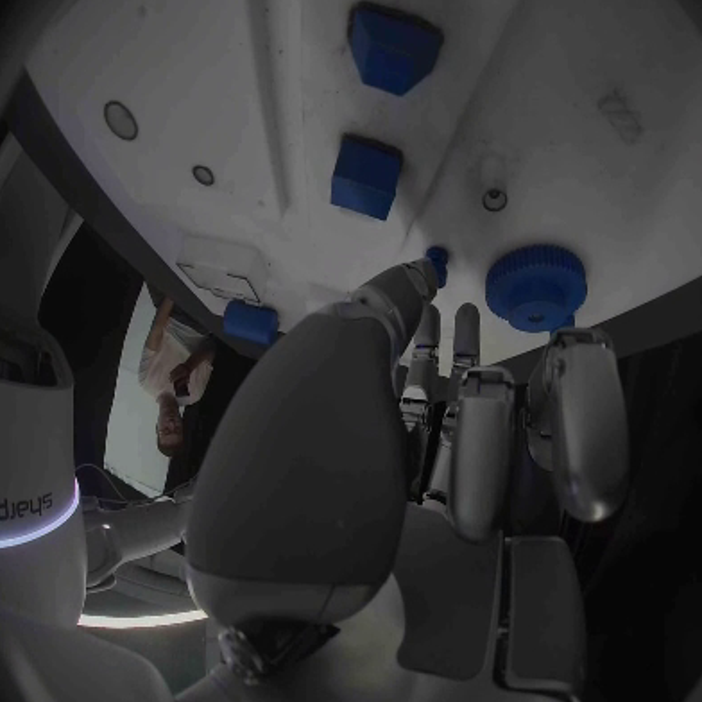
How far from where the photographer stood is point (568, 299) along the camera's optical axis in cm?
9.4

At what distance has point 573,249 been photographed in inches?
3.17

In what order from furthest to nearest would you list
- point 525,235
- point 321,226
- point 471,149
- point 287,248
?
1. point 287,248
2. point 321,226
3. point 525,235
4. point 471,149

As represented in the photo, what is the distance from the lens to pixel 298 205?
11.8 centimetres

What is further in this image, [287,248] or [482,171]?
[287,248]

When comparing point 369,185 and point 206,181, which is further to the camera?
point 206,181

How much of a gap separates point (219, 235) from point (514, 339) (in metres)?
0.24

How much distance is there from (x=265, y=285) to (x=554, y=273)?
8.11 inches

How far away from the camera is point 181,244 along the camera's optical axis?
6.90 inches

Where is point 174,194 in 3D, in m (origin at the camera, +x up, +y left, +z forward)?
(0.071, 0.102, 0.108)

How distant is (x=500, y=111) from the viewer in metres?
0.05

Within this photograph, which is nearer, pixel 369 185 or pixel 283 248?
pixel 369 185

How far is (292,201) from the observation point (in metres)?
0.12

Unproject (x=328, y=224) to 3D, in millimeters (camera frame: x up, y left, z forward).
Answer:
(50, 12, 114)

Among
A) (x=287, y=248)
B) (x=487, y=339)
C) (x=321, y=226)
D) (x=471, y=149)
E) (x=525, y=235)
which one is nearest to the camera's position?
(x=471, y=149)

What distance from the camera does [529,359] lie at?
0.21m

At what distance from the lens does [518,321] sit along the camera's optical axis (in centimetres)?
11.7

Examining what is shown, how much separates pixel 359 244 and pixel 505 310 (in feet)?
0.29

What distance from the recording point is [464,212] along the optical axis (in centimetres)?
9.4

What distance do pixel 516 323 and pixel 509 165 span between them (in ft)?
0.26

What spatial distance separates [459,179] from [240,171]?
0.09 meters

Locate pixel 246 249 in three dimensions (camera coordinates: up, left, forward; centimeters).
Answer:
(5.8, 7.6, 16.1)

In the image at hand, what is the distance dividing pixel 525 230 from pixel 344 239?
90 mm
